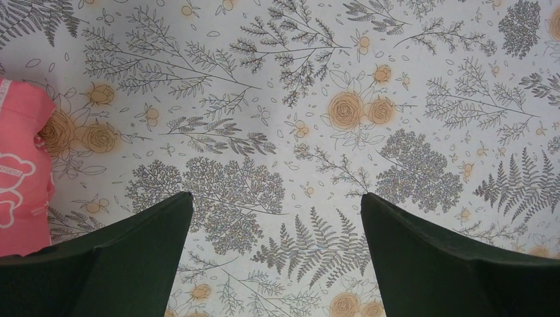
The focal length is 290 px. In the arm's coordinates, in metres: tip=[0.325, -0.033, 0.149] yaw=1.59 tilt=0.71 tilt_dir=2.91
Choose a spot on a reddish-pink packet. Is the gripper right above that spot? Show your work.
Reddish-pink packet: pixel (26, 104)
Going straight down, the gripper lands at: (249, 154)
Offset right in the image ≈ -0.162 m
Offset up in the image ≈ 0.050 m
Image right, in the arm's axes = (cos(yaw), sin(yaw)) = (cos(1.59), sin(1.59)) = (-0.019, 1.000)
Image up, in the arm's axes = (-sin(yaw), cos(yaw)) = (-1.000, -0.019)
Move = offset right × image right + offset up × image up = -0.162 × (-0.019, 1.000) + 0.050 × (-1.000, -0.019) = (-0.047, -0.163) m
New position = tip + move = (0.325, -0.033) + (-0.047, -0.163) = (0.278, -0.196) m
Length of the move = √((-0.047)² + (-0.163)²) = 0.170 m
Lined up (within 0.02 m)? 0.170 ≥ 0.02, so no
